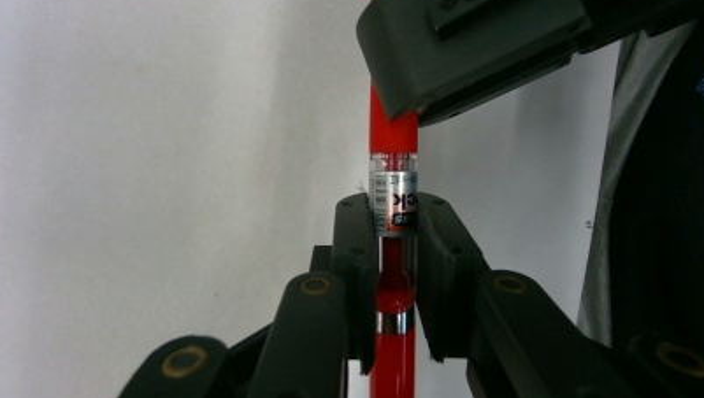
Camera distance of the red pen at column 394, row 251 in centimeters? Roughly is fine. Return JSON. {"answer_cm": 9}
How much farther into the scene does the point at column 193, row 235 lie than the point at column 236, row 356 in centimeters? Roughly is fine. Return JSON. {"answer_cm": 9}
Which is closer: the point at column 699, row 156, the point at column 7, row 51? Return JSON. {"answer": "point at column 7, row 51"}
